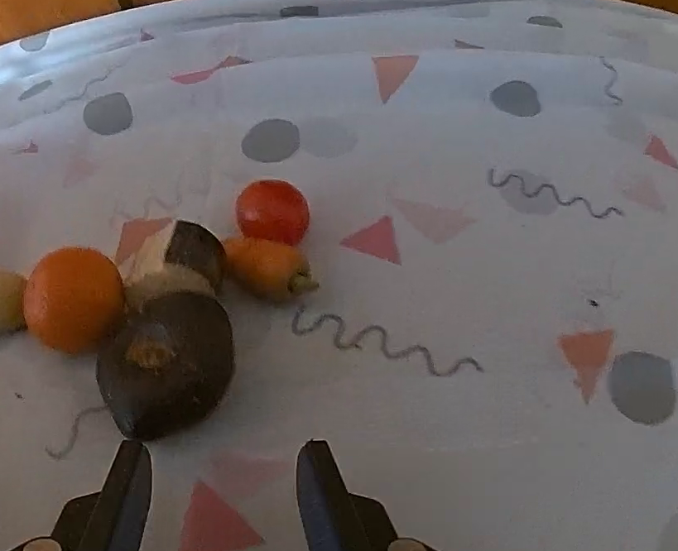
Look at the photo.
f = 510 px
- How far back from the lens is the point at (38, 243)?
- 8.4 in
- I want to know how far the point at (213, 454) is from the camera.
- 5.8 in
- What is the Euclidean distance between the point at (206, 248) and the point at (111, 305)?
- 1.5 in
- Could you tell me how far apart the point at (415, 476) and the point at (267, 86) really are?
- 8.3 in
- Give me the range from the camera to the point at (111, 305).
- 6.3 in
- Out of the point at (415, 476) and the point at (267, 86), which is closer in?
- the point at (415, 476)
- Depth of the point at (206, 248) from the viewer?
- 6.8 in
